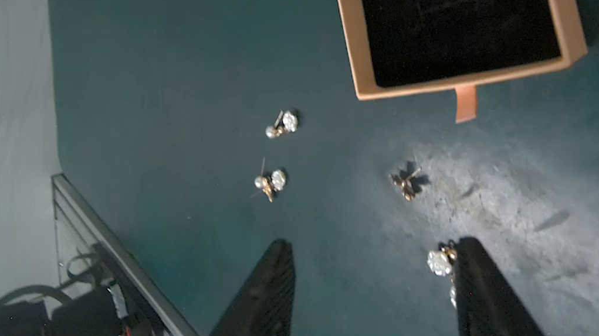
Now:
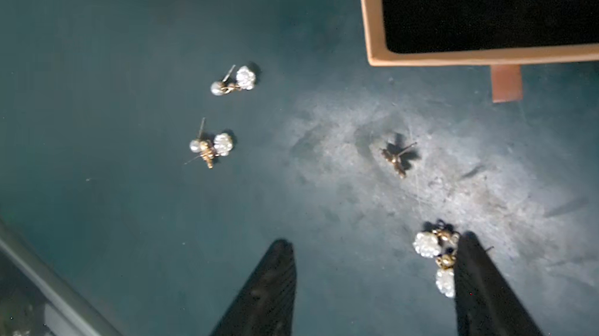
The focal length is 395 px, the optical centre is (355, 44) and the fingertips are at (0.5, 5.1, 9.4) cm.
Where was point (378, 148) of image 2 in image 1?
[391, 175]
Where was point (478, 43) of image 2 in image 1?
[442, 73]
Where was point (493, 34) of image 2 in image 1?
[453, 63]
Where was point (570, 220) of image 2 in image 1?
[557, 233]
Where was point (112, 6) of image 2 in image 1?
[198, 73]
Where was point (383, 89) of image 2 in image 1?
[390, 122]
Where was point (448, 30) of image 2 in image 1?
[419, 65]
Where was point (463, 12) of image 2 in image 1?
[429, 48]
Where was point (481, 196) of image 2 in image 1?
[479, 214]
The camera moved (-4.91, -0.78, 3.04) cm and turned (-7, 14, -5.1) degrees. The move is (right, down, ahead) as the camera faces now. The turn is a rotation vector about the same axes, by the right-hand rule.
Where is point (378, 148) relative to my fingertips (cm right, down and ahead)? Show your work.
Match in image 1: (391, 175)
Lens distortion: small
With the camera's turn undone = (391, 175) rotated by (7, -14, 5.1) degrees = (285, 123)
Shift in x = 285 - 378 = -93 px
Pixels from centre = 285 - 355 = -70 px
Depth = (focal length · move right - pixels from centre · move ahead) / shift = (395 · (-4.91) - (-70) · 3.04) / (-93) = (-1939.45 - (-212.8)) / (-93) = -1726.65 / (-93) = 18.6 cm
Right of the camera ≈ 1.1 cm
Down from the camera ≈ 4.6 cm
Offset = (right, down, depth) - fingertips = (1.1, 4.6, 18.6) - (0.5, 5.1, 9.4) = (0.6, -0.5, 9.2) cm
Is that point where the fingertips would close? no
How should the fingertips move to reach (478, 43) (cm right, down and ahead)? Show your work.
Match in image 1: (442, 73)
Lens distortion: small
With the camera's turn undone = (442, 73) rotated by (7, -14, 5.1) degrees = (343, 28)
Shift in x = 343 - 478 = -135 px
Pixels from centre = 343 - 355 = -12 px
Depth = (focal length · move right - pixels from centre · move ahead) / shift = (395 · (-4.91) - (-12) · 3.04) / (-135) = (-1939.45 - (-36.48)) / (-135) = -1902.97 / (-135) = 14.1 cm
Right of the camera = (x - centre x) · depth / focal length = (478 - 355) · 14.1 / 395 = 4.4 cm
Down from the camera = (y - centre y) · depth / focal length = (43 - 44) · 14.1 / 395 = 0.0 cm
Offset = (right, down, depth) - fingertips = (4.4, 0.0, 14.1) - (0.5, 5.1, 9.4) = (3.9, -5.1, 4.7) cm
Is that point where the fingertips would close? no
